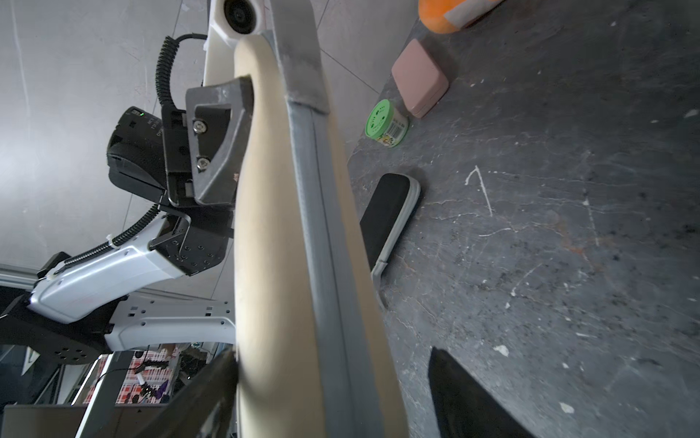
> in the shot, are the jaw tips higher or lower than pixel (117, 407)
higher
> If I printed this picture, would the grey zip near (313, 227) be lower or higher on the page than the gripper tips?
higher
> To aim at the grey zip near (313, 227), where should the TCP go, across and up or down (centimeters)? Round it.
1 cm to the left and 5 cm up
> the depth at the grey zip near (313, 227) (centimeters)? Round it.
around 8 cm
